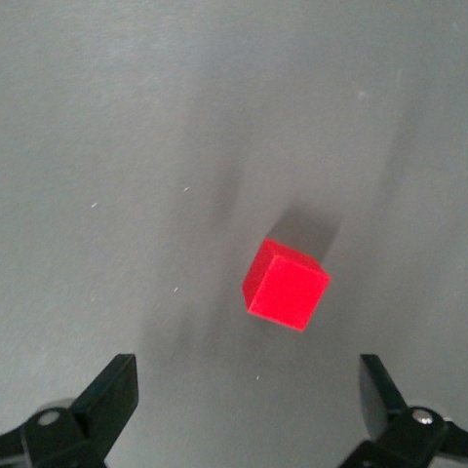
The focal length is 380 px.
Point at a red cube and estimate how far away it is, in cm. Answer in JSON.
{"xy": [287, 286], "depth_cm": 20.3}
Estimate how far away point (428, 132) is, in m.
0.23
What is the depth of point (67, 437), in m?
0.10
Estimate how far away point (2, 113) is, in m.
0.19
